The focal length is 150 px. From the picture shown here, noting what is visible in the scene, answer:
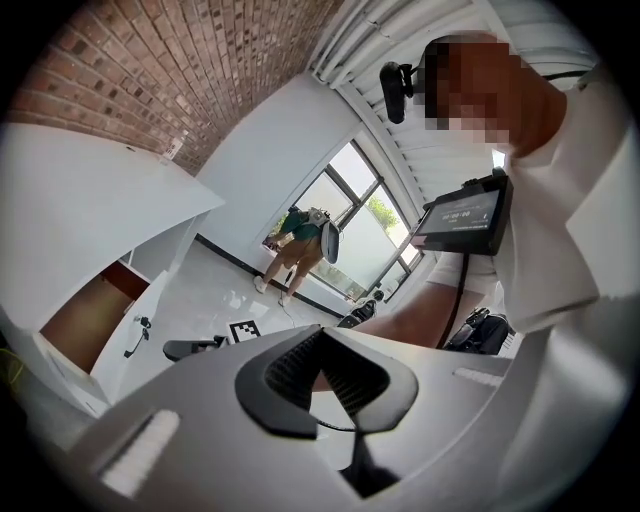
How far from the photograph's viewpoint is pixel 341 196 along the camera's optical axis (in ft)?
8.227

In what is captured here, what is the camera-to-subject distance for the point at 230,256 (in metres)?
1.867

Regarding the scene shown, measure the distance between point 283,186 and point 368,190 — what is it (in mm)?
1635

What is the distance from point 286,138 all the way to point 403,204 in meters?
2.542

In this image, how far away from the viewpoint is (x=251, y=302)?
1538 mm

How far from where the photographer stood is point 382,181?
2.630m

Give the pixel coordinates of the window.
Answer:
[344, 225]

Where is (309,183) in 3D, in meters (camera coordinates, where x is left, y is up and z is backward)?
(0.142, 0.960, -1.923)

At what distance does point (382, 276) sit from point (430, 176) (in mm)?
2418

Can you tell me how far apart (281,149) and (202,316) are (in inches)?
77.29

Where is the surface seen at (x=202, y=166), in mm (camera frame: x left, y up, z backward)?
(1381, 1036, -1359)

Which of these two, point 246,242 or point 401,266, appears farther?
point 401,266

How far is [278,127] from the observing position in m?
1.514

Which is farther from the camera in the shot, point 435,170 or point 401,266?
point 401,266

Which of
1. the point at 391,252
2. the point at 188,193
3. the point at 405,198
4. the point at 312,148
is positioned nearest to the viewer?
the point at 188,193

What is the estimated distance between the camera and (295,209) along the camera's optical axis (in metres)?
2.230

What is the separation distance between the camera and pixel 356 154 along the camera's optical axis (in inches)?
91.24

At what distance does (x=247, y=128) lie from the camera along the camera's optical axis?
1.395m
